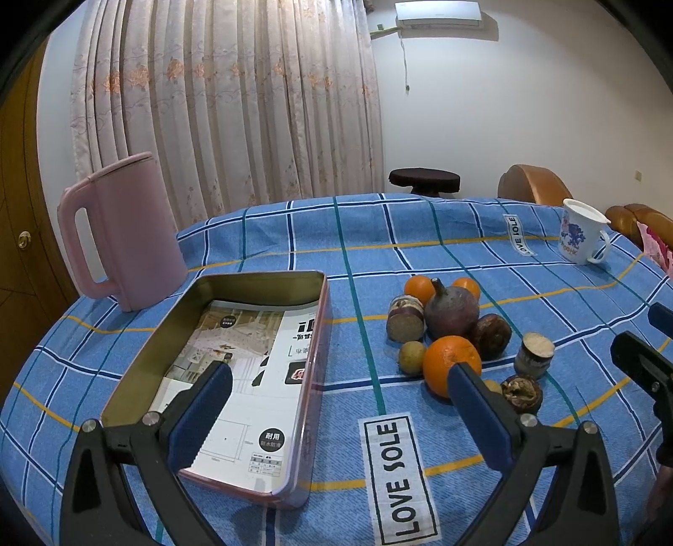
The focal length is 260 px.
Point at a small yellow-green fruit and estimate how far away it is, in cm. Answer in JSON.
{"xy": [412, 358], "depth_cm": 18.7}
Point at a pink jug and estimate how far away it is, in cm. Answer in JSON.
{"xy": [123, 232], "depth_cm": 25.0}
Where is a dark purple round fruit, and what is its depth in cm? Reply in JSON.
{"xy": [451, 313], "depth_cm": 19.8}
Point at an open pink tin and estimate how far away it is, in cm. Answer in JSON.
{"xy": [313, 356], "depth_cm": 16.6}
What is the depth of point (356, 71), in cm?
162.3
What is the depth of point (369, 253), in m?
0.371
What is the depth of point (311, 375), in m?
0.158
